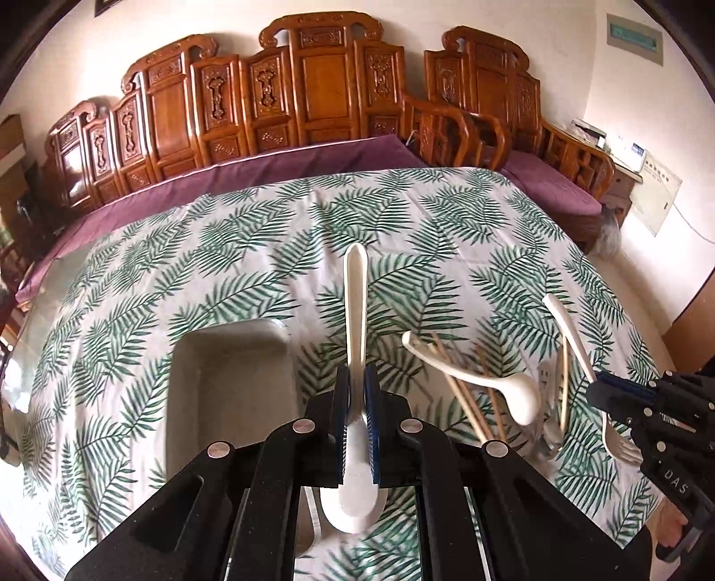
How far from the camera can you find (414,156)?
2.904 feet

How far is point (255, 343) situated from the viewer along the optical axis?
0.26 meters

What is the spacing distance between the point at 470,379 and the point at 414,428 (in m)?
0.20

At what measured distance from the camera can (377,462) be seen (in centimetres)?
6.8

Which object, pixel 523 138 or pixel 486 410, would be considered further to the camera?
pixel 523 138

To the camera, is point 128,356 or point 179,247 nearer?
point 128,356

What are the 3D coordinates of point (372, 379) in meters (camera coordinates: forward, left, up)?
(0.107, -0.006, -0.030)

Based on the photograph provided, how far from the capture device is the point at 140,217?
0.72 m

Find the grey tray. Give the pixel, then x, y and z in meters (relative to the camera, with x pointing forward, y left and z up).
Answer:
[232, 385], at (0.255, 0.129, -0.083)

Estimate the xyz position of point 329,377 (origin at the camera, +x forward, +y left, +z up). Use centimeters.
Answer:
(26.5, 2.7, -7.2)

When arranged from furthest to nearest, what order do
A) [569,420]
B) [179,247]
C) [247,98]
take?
[247,98]
[179,247]
[569,420]

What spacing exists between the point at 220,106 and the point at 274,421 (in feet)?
4.00

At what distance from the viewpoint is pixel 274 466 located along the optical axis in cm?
6.1

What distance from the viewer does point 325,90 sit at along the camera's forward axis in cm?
87.6

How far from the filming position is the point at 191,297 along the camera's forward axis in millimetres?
334

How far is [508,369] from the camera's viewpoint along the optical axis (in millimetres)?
265

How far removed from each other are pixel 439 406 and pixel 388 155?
0.91 meters

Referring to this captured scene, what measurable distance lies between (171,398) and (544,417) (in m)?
0.37
